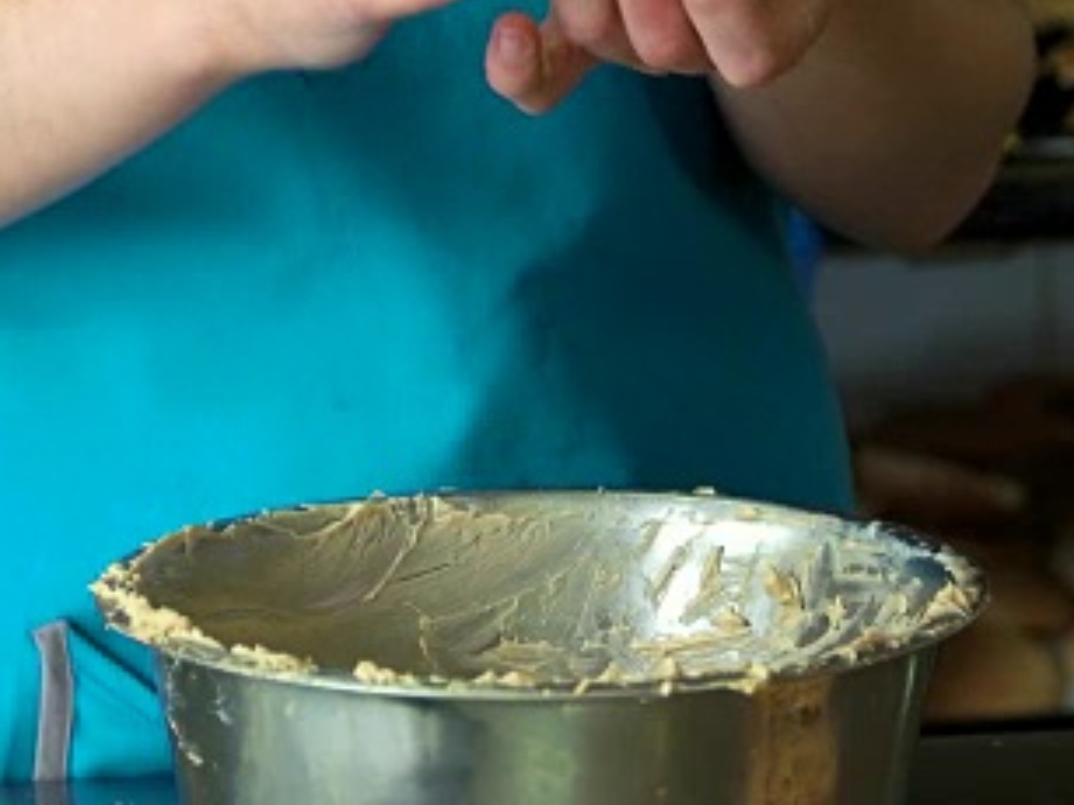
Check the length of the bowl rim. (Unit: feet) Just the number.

0.9

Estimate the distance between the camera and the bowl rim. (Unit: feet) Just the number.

4.7

